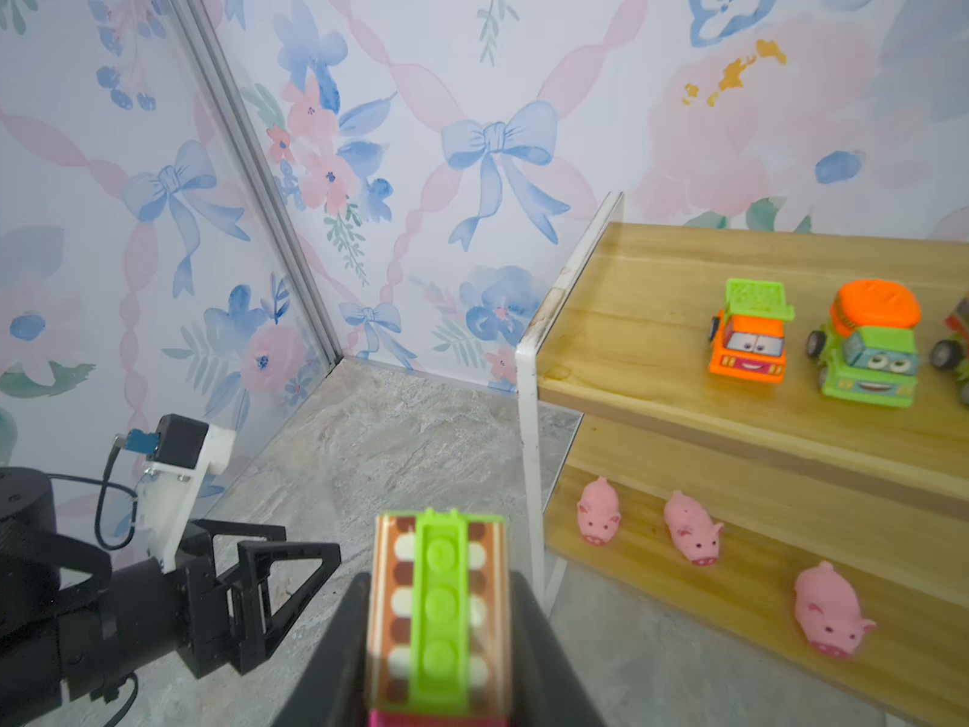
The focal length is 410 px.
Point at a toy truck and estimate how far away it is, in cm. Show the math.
Position in the image: (861, 346)
Endpoints: (855, 401), (873, 280)
Span in the image = sqrt((873 - 855)^2 + (401 - 280)^2) = 122 px
Physical span ≈ 5.3 cm
Distance = focal length * physical span / span in the image = 410 * 5.3 / 122 = 17.8 cm
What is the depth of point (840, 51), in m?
0.32
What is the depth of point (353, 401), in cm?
75.6
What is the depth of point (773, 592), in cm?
28.7
